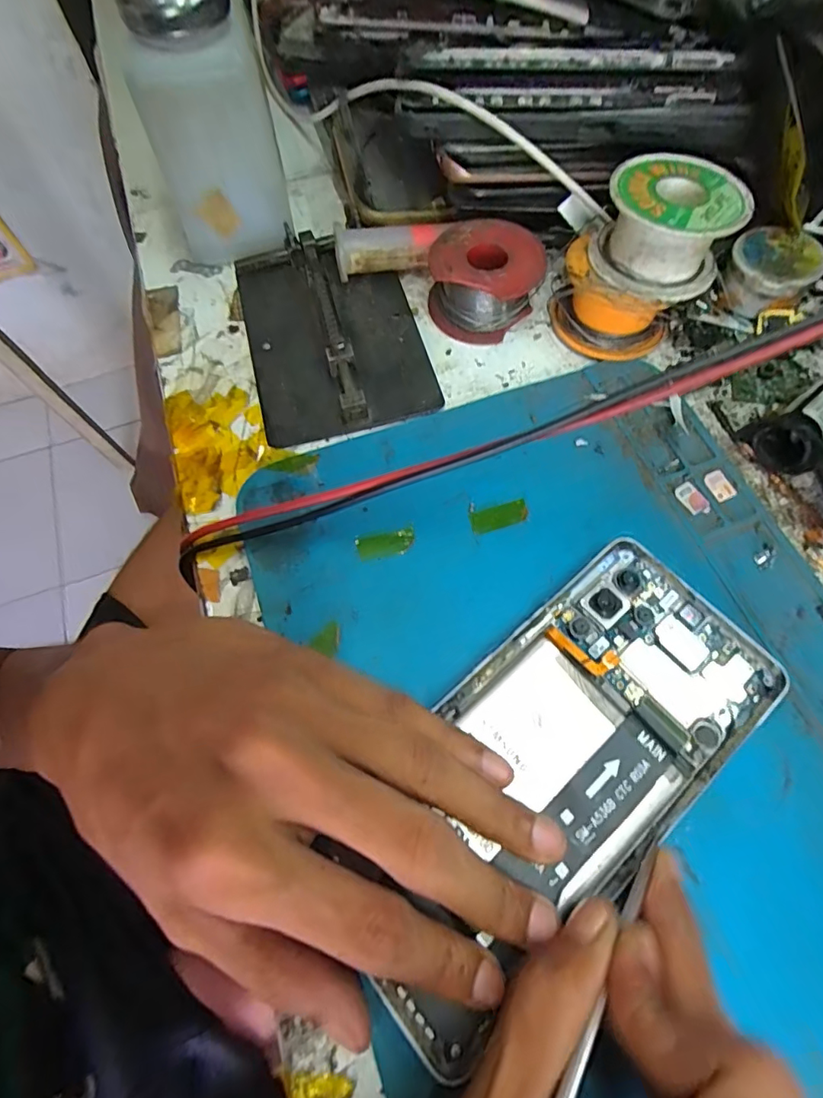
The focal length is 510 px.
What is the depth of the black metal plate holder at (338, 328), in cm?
23.7
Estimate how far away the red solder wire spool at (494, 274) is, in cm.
23.9
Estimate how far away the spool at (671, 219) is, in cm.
20.9
